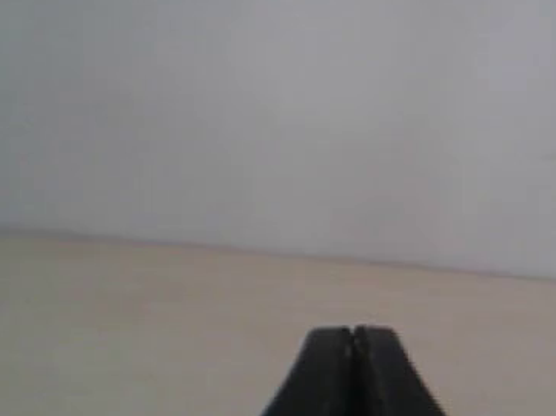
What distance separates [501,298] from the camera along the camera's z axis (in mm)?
532

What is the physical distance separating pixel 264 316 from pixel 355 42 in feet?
0.620

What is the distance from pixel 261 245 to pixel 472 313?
16.5cm

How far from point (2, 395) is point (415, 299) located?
263 millimetres

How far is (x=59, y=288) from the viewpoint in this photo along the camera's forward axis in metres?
0.526

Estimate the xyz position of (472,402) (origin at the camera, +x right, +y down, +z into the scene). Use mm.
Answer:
(109, 109, 421)

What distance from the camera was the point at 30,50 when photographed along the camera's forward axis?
52.8 centimetres

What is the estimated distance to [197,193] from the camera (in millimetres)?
562

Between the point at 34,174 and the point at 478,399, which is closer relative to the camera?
the point at 478,399

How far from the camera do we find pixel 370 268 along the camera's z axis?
0.565 metres

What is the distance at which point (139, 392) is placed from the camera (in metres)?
0.426

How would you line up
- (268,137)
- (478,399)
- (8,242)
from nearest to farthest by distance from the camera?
(478,399) → (268,137) → (8,242)

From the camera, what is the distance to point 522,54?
47.8cm

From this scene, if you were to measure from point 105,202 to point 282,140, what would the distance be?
144 millimetres

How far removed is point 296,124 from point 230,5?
9.1cm

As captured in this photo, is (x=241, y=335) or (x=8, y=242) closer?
(x=241, y=335)

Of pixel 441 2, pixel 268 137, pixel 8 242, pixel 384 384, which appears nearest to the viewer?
pixel 384 384

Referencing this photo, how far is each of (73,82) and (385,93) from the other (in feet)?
0.703

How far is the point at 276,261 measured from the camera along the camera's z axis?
0.573 metres

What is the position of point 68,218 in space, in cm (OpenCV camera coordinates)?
(-15.5, 0.7, 58.8)

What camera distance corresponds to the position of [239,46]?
1.657ft

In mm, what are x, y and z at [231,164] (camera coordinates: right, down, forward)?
(-33, -32, 547)

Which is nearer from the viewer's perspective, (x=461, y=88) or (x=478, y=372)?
(x=478, y=372)
